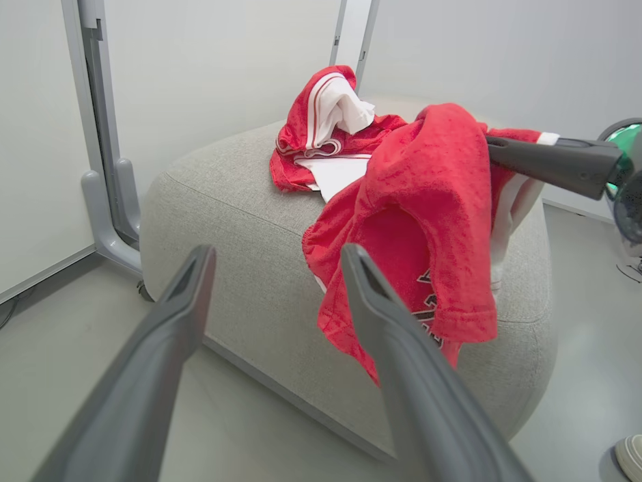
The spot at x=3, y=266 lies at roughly 0.514 m from the camera.
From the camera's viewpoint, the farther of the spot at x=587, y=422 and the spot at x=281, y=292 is the spot at x=587, y=422.
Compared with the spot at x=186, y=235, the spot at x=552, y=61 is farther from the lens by 0.644 m.
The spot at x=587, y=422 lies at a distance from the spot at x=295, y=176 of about 0.678 m.
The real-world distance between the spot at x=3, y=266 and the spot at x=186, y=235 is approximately 0.382 m.
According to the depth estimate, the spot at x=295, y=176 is 0.428 m from the camera.
